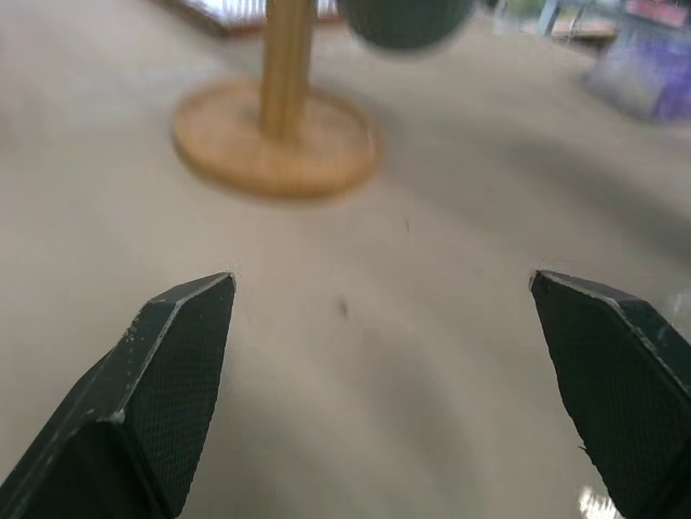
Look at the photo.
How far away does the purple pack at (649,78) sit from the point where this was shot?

0.397 m

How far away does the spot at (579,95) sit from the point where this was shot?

0.393 m

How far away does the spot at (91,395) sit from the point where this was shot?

0.058 m

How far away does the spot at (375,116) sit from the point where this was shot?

0.290 m

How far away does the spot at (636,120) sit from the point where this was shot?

0.370 m

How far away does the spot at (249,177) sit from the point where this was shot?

0.207 m

